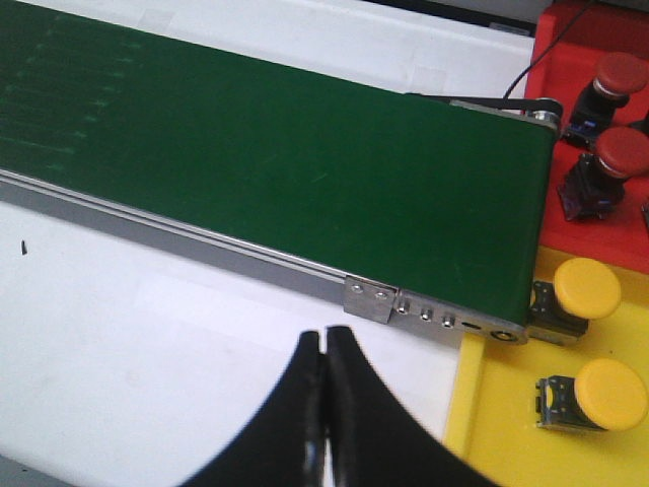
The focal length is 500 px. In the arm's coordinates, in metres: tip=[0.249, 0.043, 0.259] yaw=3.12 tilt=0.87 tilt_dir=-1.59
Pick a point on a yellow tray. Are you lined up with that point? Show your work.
Yellow tray: at (492, 431)
Going straight down, the gripper lands at: (333, 451)
Gap right in the image ≈ 0.105 m
Gap up in the image ≈ 0.017 m
Image right, in the arm's axes = (cos(yaw), sin(yaw)) = (cos(3.12), sin(3.12)) = (-1.000, 0.022)
Image up, in the arm's axes = (-sin(yaw), cos(yaw)) = (-0.022, -1.000)
Move = gap right * image right + gap up * image up = 0.105 * (-1.000, 0.022) + 0.017 * (-0.022, -1.000) = (-0.105, -0.015) m
Goal = tip + move = (0.249, 0.043) + (-0.105, -0.015) = (0.144, 0.028) m
Length of the move = sqrt((-0.105)^2 + (-0.015)^2) = 0.106 m
Lined up (within 0.02 m)? 0.106 >= 0.02, so no
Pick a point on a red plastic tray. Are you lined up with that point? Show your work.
Red plastic tray: at (616, 240)
Going straight down, the gripper lands at: (333, 451)
Gap right in the image ≈ 0.222 m
Gap up in the image ≈ 0.154 m
Image right, in the arm's axes = (cos(yaw), sin(yaw)) = (cos(3.12), sin(3.12)) = (-1.000, 0.022)
Image up, in the arm's axes = (-sin(yaw), cos(yaw)) = (-0.022, -1.000)
Move = gap right * image right + gap up * image up = 0.222 * (-1.000, 0.022) + 0.154 * (-0.022, -1.000) = (-0.225, -0.149) m
Goal = tip + move = (0.249, 0.043) + (-0.225, -0.149) = (0.024, -0.106) m
Length of the move = sqrt((-0.225)^2 + (-0.149)^2) = 0.270 m
Lined up (within 0.02 m)? 0.270 >= 0.02, so no
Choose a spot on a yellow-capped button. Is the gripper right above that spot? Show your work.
Yellow-capped button: at (611, 396)
Going straight down, the gripper lands at: (333, 451)
Gap right in the image ≈ 0.149 m
Gap up in the image ≈ 0.024 m
Image right, in the arm's axes = (cos(yaw), sin(yaw)) = (cos(3.12), sin(3.12)) = (-1.000, 0.022)
Image up, in the arm's axes = (-sin(yaw), cos(yaw)) = (-0.022, -1.000)
Move = gap right * image right + gap up * image up = 0.149 * (-1.000, 0.022) + 0.024 * (-0.022, -1.000) = (-0.150, -0.021) m
Goal = tip + move = (0.249, 0.043) + (-0.150, -0.021) = (0.099, 0.022) m
Length of the move = sqrt((-0.150)^2 + (-0.021)^2) = 0.151 m
Lined up (within 0.02 m)? 0.151 >= 0.02, so no
